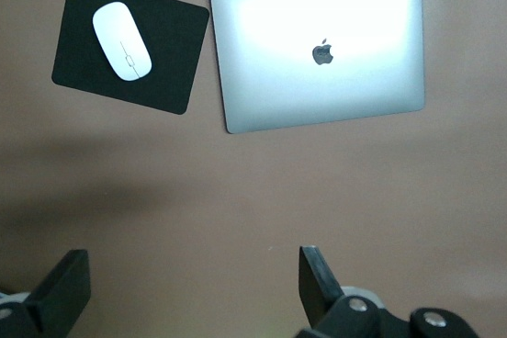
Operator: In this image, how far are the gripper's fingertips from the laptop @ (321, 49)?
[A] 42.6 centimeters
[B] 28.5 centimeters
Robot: [A] 42.6 centimeters
